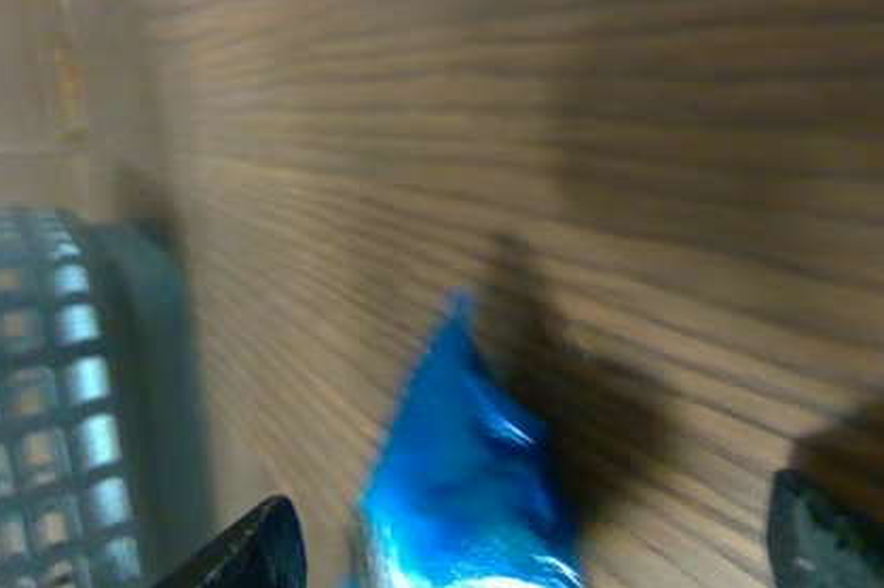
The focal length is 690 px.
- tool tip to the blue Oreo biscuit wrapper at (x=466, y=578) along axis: 0.01 m
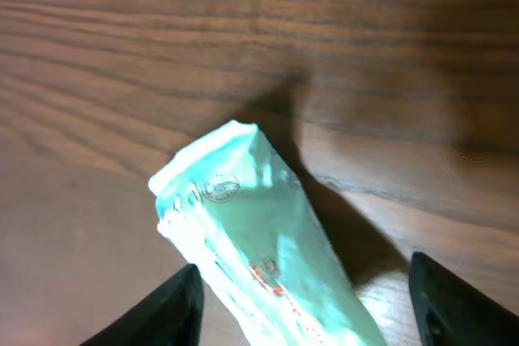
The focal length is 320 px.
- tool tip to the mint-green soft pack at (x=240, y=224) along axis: 0.03 m
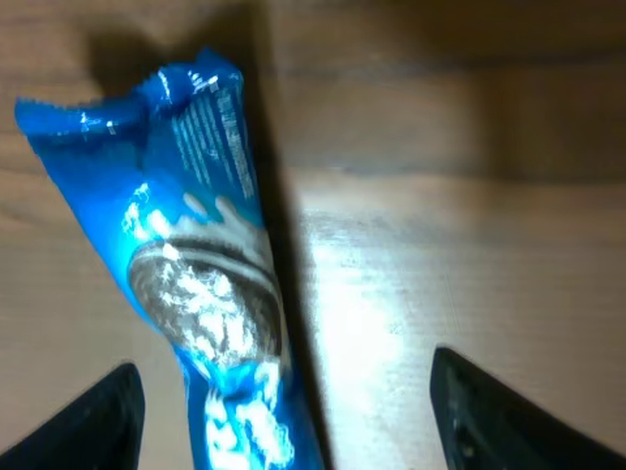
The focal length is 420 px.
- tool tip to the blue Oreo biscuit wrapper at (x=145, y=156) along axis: 0.03 m
